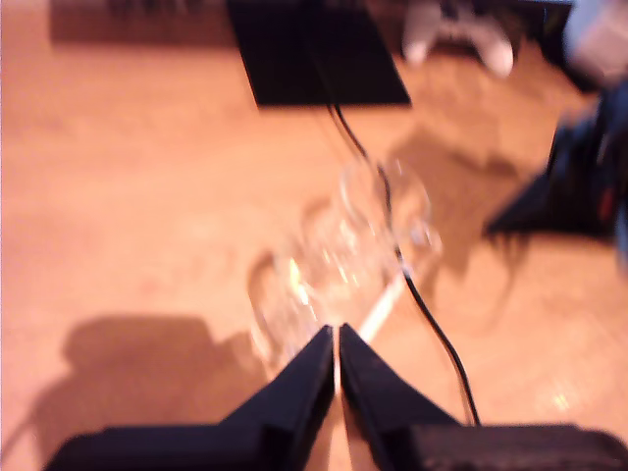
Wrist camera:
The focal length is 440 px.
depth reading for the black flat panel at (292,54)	50.3 centimetres
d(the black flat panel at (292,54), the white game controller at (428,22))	18.1 centimetres
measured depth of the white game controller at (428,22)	55.1 centimetres
